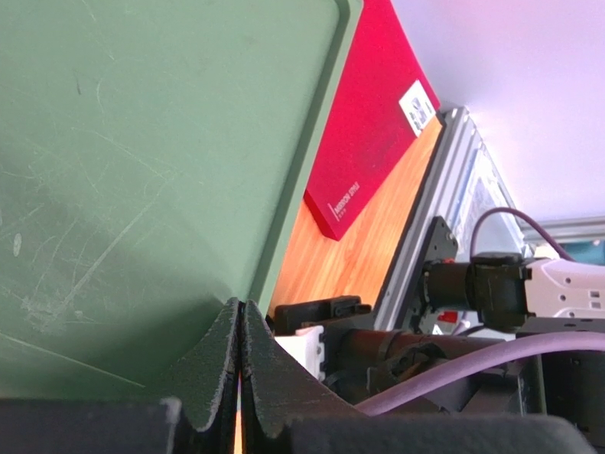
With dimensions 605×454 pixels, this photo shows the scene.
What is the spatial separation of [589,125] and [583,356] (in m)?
0.608

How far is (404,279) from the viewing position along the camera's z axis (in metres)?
0.637

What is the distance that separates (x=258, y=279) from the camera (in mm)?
151

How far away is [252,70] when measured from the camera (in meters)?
0.157

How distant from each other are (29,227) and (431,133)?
69.1 centimetres

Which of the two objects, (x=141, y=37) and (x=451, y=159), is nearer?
(x=141, y=37)

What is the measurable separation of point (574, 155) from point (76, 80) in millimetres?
853

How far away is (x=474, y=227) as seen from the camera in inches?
31.12

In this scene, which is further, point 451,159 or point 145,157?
point 451,159

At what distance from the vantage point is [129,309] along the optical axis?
11.8 cm

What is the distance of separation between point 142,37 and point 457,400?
232 mm

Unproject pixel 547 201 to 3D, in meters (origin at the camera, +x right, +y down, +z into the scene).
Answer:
(0.418, -0.042, 0.914)

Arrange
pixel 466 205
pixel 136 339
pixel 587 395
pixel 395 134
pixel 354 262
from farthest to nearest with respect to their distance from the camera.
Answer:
pixel 466 205 → pixel 395 134 → pixel 354 262 → pixel 587 395 → pixel 136 339

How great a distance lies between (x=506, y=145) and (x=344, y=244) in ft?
1.395

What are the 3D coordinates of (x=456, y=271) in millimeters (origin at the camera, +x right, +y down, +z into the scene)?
(187, 56, 638)

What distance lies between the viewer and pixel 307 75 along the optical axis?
179mm

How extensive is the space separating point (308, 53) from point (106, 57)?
0.265ft

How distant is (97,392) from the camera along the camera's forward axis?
0.110 m

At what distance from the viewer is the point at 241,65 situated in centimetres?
15.4

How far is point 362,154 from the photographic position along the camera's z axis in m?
0.577

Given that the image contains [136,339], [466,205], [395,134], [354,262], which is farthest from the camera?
[466,205]

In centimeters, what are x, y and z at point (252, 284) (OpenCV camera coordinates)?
(-1.6, 1.8, 15.1)

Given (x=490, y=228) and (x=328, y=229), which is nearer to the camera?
(x=328, y=229)
